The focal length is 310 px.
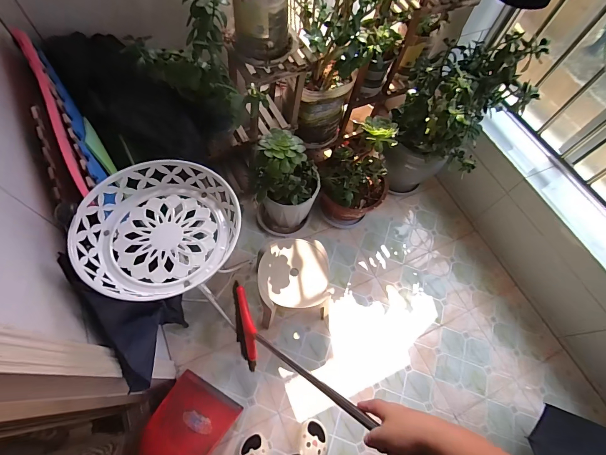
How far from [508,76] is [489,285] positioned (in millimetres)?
900

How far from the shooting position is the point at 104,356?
71.4cm

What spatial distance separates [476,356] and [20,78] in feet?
5.796

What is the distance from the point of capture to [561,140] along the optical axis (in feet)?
4.283

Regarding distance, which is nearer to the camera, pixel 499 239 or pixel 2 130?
pixel 2 130

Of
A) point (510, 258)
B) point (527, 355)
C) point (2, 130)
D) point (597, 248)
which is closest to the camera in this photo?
point (2, 130)

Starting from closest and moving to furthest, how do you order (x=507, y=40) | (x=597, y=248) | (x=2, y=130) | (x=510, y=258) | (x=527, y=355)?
(x=2, y=130) < (x=507, y=40) < (x=597, y=248) < (x=527, y=355) < (x=510, y=258)

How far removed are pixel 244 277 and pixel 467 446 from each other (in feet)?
3.637

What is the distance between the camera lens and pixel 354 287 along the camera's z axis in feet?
4.475

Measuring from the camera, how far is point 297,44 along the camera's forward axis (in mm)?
974

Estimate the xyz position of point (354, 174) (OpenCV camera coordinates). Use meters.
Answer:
(0.208, -0.214, 1.257)

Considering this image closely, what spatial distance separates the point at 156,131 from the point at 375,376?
1.167 meters

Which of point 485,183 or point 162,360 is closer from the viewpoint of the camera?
point 162,360

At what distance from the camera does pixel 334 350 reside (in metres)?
1.241

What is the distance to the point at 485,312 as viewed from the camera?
4.410 feet

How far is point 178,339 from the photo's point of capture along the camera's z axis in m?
1.217

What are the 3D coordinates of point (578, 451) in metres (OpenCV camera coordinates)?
(0.835, 0.677, 0.947)

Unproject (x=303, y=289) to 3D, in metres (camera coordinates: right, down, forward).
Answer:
(0.003, 0.214, 1.073)

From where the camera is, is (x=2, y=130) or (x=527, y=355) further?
(x=527, y=355)

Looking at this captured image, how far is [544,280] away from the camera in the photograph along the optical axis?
1.275m

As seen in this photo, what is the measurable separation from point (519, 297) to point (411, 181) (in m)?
0.694

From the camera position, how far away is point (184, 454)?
1025 mm

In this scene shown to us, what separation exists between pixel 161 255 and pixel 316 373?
2.713 ft
